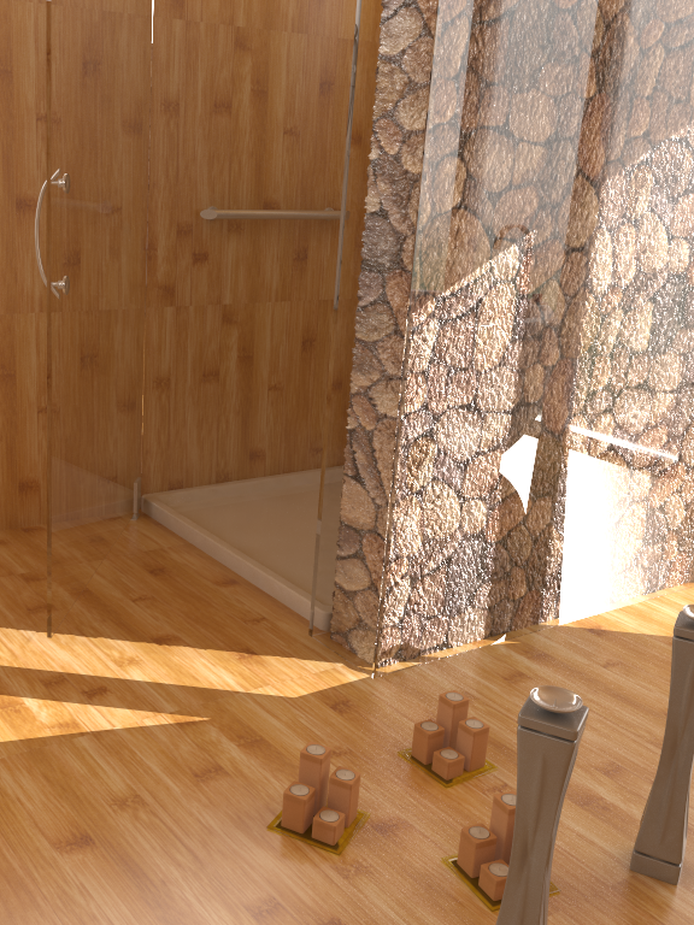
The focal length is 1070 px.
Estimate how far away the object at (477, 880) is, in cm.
178.3
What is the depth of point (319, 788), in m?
1.84
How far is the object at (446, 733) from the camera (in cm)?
211.2
